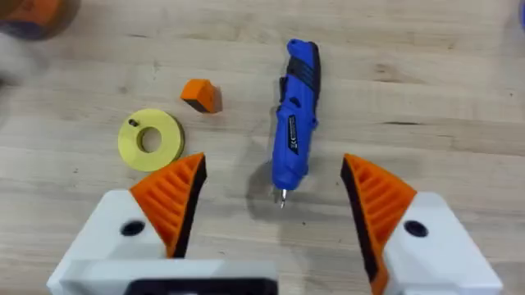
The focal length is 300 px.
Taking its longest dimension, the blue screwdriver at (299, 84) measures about 20.2 centimeters.
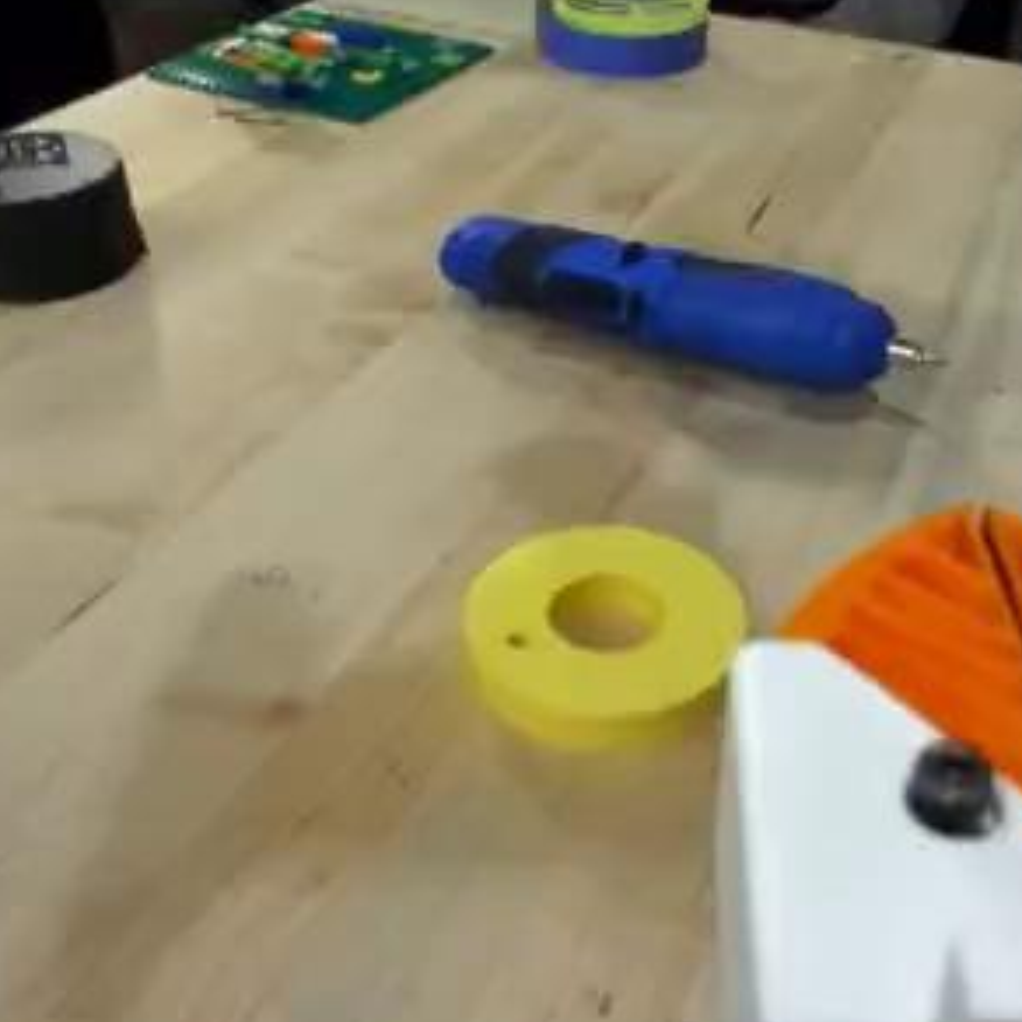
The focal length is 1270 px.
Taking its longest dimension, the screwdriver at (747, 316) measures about 22.8 centimeters.
